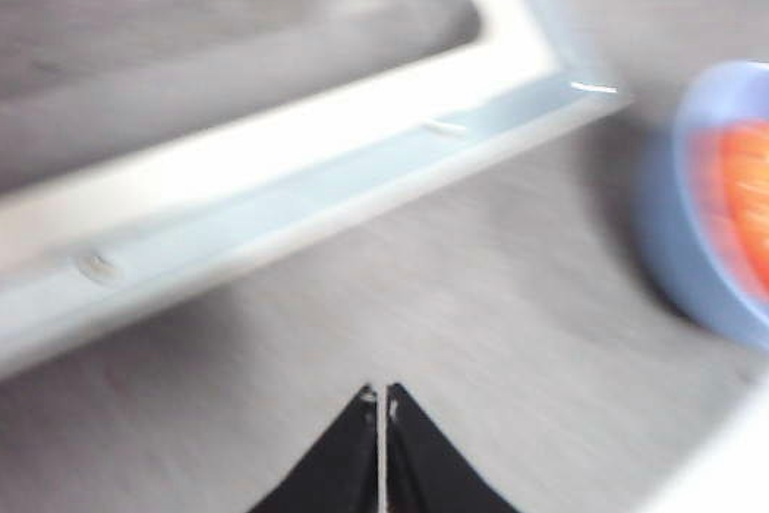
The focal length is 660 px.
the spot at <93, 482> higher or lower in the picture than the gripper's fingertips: lower
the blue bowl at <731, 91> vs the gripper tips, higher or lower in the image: higher
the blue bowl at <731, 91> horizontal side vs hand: right
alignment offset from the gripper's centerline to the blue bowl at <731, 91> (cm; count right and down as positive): [16.6, -2.9]
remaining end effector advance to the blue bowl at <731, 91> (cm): 20.8
